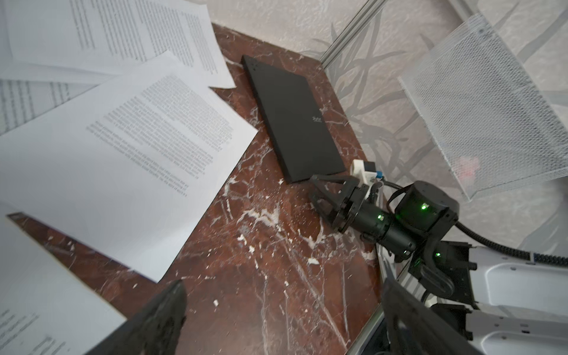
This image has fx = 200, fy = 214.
| depth order the spot at pixel (x=153, y=139) vs the spot at pixel (x=348, y=287) - farther | spot at pixel (x=348, y=287) |
| estimated depth of the spot at pixel (x=94, y=295) (millimetres) | 202 |
| farther item, the spot at pixel (x=235, y=92) vs the spot at pixel (x=168, y=63) | spot at pixel (x=235, y=92) |
| the spot at pixel (x=320, y=341) depth (from camera) (millimetres) | 328 |
| the spot at pixel (x=140, y=62) z distance from camera (millimetres) | 327 |
| measured distance the spot at pixel (x=168, y=63) to the spot at pixel (x=140, y=62) (millimetres) | 43 |
